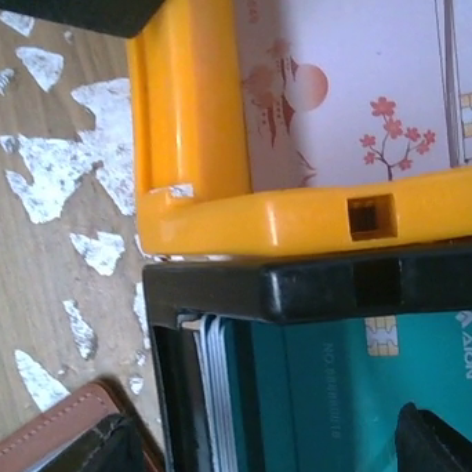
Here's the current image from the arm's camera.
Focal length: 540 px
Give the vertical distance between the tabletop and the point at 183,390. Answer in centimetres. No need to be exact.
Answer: 3 cm
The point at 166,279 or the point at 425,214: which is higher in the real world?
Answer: the point at 425,214
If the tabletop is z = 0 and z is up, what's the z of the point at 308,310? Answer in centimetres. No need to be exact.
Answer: 7 cm
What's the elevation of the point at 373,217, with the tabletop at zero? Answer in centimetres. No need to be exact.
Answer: 6 cm
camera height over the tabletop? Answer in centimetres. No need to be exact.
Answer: 15 cm
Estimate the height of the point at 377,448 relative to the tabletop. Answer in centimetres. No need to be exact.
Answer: 0 cm
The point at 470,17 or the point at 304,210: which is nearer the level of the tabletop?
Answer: the point at 470,17
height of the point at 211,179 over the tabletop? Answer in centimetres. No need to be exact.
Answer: 3 cm
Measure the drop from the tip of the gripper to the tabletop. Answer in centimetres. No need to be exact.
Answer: 6 cm
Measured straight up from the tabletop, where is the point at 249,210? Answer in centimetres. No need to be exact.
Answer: 6 cm
